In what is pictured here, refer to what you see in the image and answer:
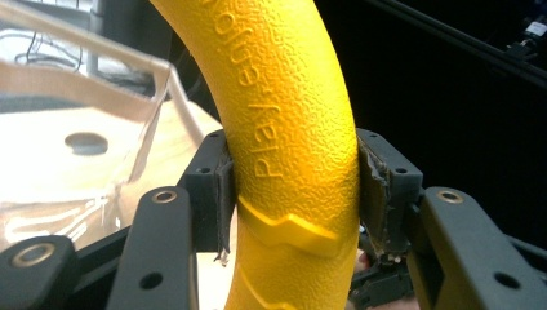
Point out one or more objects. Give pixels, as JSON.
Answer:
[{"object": "yellow ring", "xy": [290, 149]}]

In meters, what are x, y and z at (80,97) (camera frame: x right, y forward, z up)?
(-0.143, 0.206, 0.043)

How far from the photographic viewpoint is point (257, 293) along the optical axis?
0.090 meters

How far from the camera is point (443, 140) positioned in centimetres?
99.2

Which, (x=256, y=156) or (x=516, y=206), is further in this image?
(x=516, y=206)

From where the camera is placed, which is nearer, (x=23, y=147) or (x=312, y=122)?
(x=312, y=122)

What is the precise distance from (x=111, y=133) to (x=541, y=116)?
1.124 metres

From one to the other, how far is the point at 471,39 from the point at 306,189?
1051mm

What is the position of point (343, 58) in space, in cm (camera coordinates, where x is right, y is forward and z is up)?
(27.9, 111.1, 38.3)

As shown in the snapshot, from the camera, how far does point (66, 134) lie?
0.375m

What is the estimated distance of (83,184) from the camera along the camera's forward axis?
1.066ft

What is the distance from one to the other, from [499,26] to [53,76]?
43.59 inches

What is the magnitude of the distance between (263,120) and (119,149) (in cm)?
38.3

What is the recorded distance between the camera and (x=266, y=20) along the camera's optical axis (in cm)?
7.5

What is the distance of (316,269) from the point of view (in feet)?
0.283

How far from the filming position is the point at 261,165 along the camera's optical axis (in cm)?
8.4

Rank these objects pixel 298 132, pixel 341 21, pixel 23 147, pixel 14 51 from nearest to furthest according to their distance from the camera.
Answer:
pixel 298 132 < pixel 23 147 < pixel 341 21 < pixel 14 51

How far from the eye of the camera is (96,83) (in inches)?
8.03
